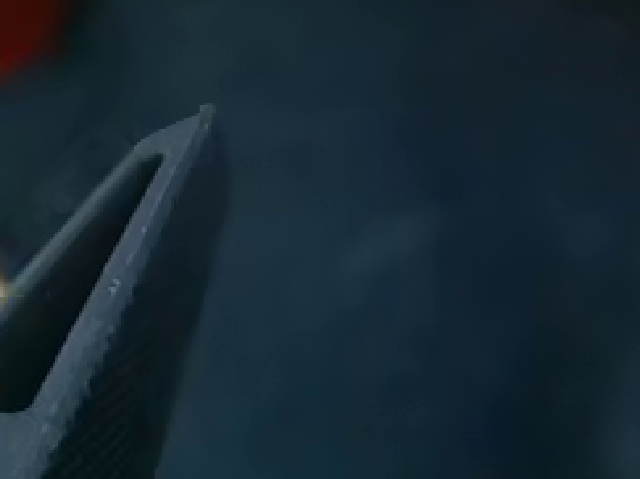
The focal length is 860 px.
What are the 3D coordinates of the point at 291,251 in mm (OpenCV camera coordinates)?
(-7, 3, 241)

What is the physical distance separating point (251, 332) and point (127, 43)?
0.292ft

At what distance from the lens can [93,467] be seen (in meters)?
0.087

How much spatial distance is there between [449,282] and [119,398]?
0.482 feet

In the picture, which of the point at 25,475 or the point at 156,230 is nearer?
the point at 25,475

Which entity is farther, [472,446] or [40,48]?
[40,48]

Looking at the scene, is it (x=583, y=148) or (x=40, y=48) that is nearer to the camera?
(x=583, y=148)

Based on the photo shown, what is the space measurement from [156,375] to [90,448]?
17 millimetres

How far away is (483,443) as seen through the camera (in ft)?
0.751

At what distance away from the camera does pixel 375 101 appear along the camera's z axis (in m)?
0.231

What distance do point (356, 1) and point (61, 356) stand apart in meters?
0.165

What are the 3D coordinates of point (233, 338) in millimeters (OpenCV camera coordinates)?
(-23, 27, 248)

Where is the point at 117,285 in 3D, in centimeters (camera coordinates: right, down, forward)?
(-2.1, 0.5, 9.6)

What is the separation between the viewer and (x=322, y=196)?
238 millimetres

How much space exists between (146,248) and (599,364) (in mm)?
152

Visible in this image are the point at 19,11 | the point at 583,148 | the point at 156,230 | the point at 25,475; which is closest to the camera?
the point at 25,475

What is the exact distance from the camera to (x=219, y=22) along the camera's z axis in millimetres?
243

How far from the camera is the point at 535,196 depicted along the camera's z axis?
220mm

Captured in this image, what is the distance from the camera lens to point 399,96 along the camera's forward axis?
9.03 inches

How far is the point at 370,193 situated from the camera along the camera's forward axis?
0.766ft

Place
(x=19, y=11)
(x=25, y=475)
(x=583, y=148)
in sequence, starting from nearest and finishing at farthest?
(x=25, y=475)
(x=583, y=148)
(x=19, y=11)

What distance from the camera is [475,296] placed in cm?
22.7

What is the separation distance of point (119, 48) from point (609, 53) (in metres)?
0.137
